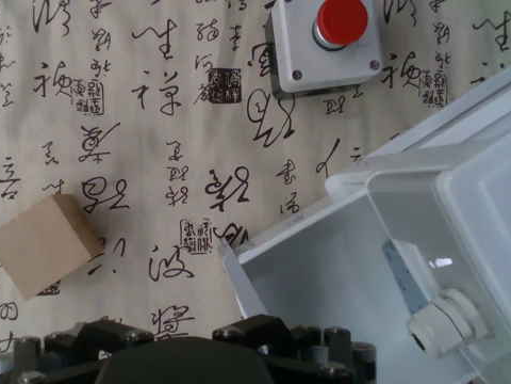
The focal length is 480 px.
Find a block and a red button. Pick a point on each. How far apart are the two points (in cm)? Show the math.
Block: at (45, 243), depth: about 34.4 cm
Red button: at (343, 30), depth: about 31.5 cm
Offset in the image plane: about 24.8 cm
Depth offset = 34.4 - 31.5 = 2.9 cm
Distance = sqrt(offset in the image plane^2 + depth offset^2) = sqrt(24.8^2 + 2.9^2) = 25.0 cm
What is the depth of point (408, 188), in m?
0.260
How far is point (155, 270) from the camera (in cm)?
39.9
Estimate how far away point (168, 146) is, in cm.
39.9
